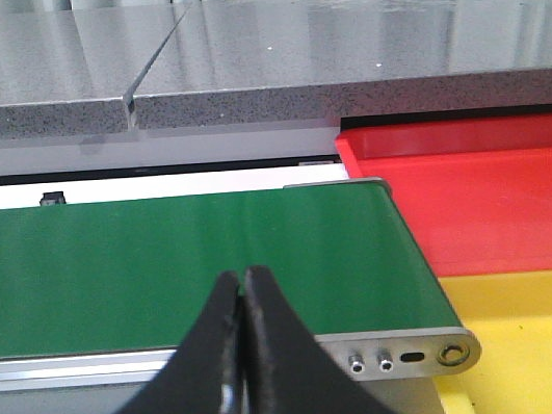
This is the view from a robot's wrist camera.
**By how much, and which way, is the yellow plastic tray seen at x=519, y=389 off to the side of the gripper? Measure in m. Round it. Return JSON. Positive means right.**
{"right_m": 0.15}

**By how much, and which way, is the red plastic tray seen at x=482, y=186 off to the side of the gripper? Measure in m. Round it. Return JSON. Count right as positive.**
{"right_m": 0.23}

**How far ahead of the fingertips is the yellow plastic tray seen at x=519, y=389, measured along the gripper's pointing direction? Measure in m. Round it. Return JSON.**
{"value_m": 0.13}

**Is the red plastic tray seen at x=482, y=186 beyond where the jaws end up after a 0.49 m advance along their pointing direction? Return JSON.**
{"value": false}

